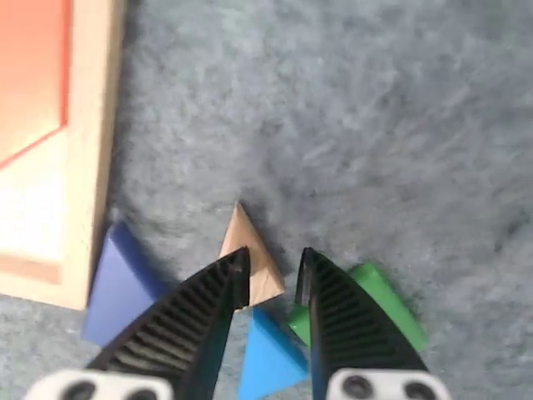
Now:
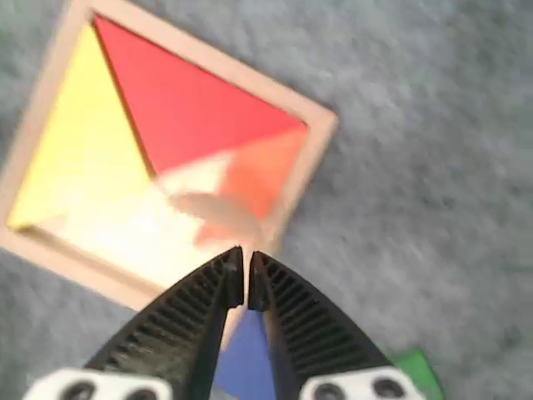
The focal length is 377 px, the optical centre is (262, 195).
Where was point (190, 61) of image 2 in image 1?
out of view
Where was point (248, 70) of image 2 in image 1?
out of view
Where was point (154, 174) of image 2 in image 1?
out of view
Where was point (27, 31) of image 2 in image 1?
out of view
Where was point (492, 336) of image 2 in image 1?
[492, 238]
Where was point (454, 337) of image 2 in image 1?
[431, 249]
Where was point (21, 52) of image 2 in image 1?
out of view
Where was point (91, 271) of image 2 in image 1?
out of view
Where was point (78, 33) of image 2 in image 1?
out of view
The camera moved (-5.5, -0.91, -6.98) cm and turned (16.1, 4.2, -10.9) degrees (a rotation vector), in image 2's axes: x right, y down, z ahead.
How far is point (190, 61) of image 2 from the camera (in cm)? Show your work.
In image 1: out of view, so can't triangulate
Depth ≈ 16.1 cm
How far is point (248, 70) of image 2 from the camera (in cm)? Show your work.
In image 1: out of view, so can't triangulate
Depth ≈ 16.0 cm
